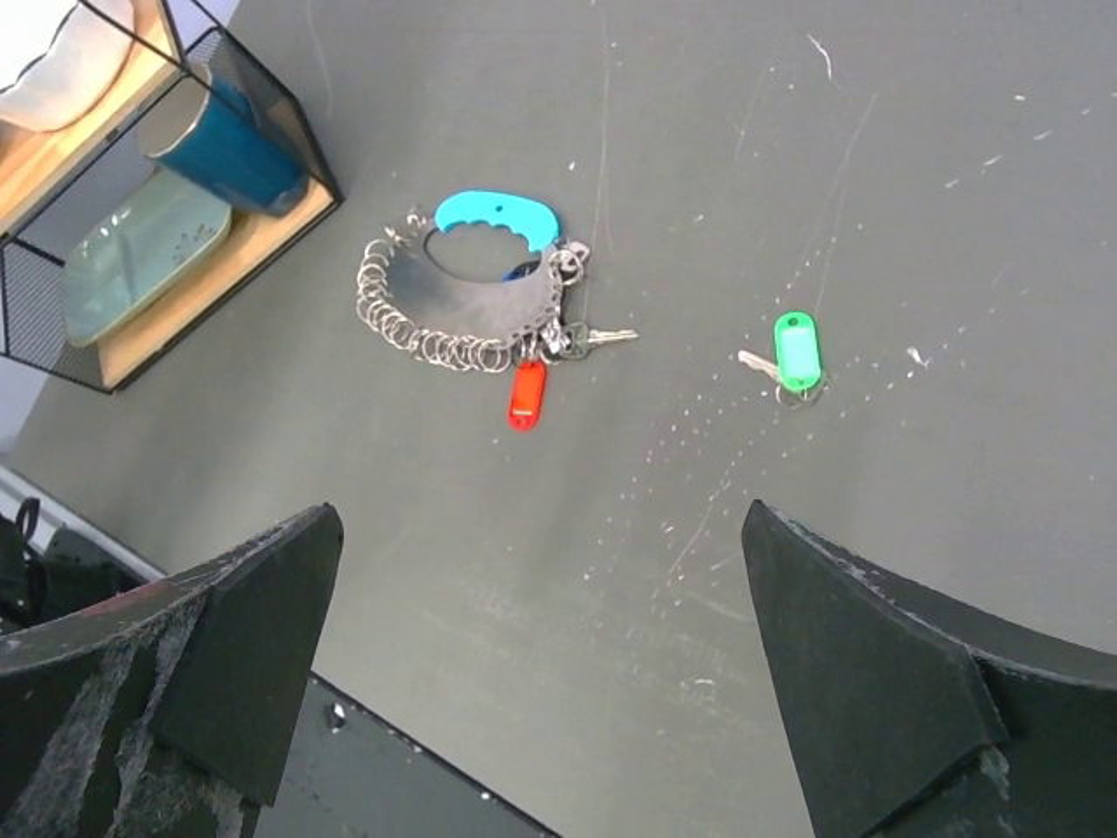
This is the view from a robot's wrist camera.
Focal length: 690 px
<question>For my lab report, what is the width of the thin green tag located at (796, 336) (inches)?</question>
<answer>I'd put it at 0.9 in.</answer>
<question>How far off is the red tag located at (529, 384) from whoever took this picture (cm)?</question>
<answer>Depth: 45.8 cm.</answer>
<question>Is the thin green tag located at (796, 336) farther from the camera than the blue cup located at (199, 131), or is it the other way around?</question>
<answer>The blue cup is farther.</answer>
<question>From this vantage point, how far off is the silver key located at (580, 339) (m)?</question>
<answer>It's roughly 0.454 m from the lens.</answer>
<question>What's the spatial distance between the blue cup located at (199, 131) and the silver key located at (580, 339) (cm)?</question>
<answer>Roughly 31.8 cm in a straight line.</answer>
